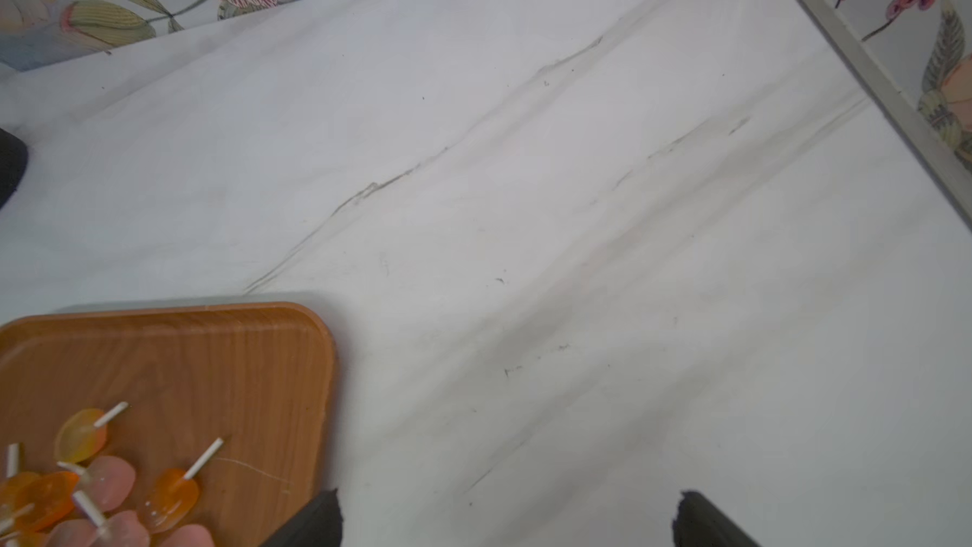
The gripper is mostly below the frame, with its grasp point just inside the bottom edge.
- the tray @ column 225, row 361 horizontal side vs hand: Left.
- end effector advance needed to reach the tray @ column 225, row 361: 0.09 m.
